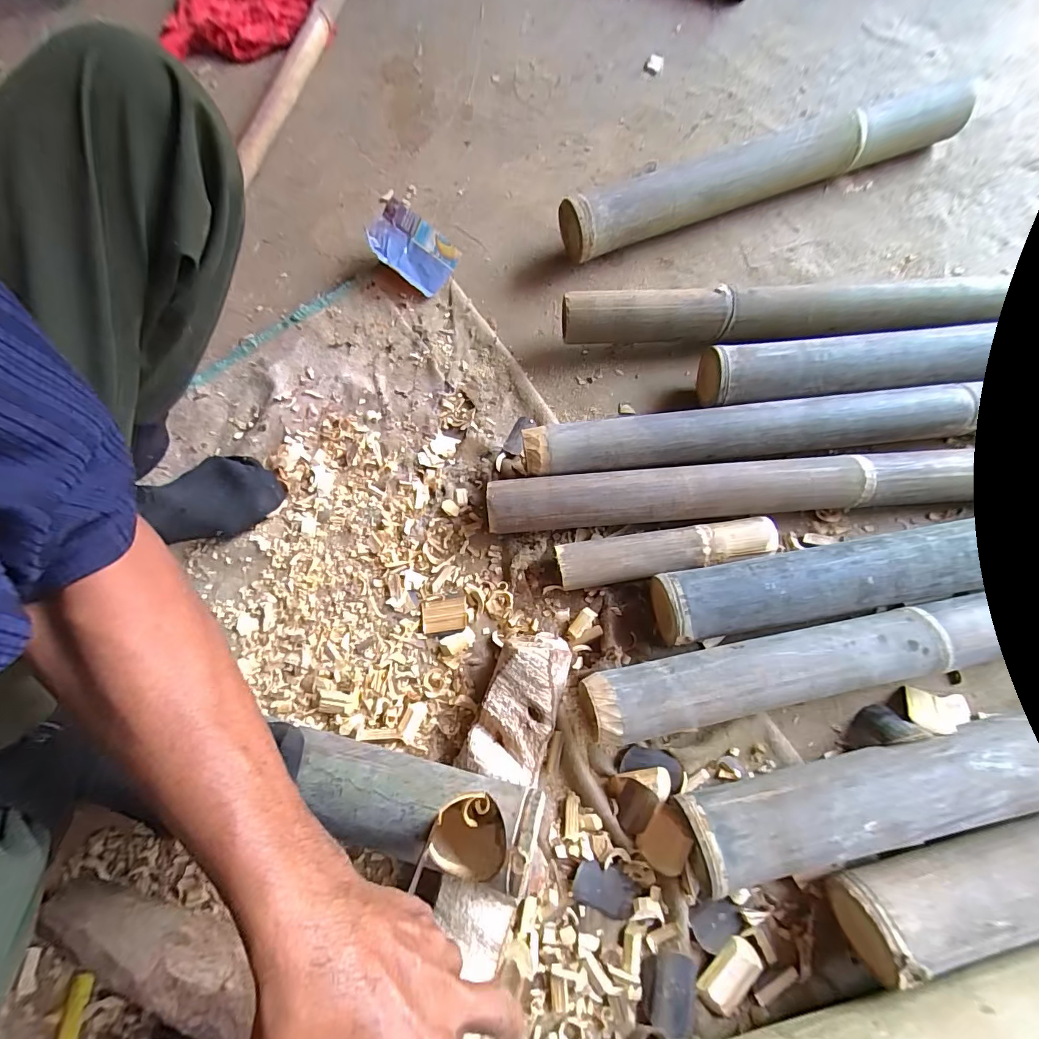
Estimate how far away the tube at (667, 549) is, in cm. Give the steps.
Edges: (558, 569), (779, 535)
Physical size ≈ 25.5 cm
Size in pixels = √((779 - 558)² + (569 - 535)²) = 224 px
Focal length ≈ 440 px
Depth = focal length · physical size / size in pixels = 440 · 25.5 / 224 = 50.1 cm
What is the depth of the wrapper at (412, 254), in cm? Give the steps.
Edges: (376, 219), (447, 282)
Physical size ≈ 13.7 cm
Size in pixels = √((447 - 376)² + (282 - 219)²) = 95 px
Depth = focal length · physical size / size in pixels = 440 · 13.7 / 95 = 63.5 cm
